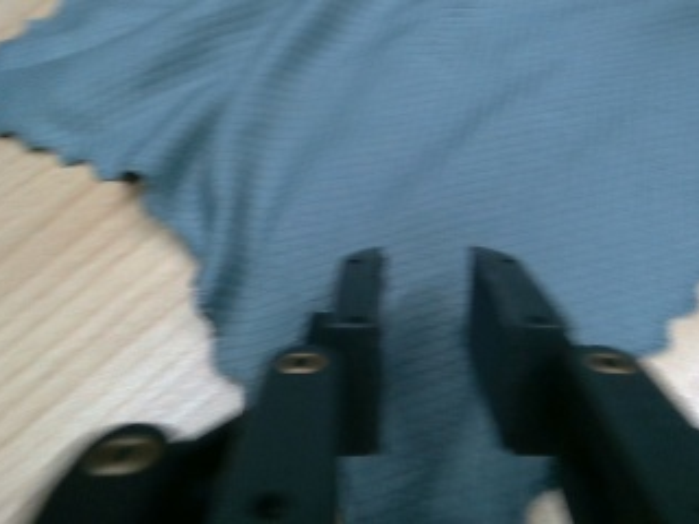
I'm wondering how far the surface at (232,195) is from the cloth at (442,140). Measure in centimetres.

6.2

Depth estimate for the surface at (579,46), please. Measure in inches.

5.8

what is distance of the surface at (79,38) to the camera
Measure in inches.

6.8

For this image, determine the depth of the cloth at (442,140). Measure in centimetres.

13.7

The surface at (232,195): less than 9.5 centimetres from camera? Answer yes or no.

No.

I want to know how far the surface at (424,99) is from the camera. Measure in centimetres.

14.4

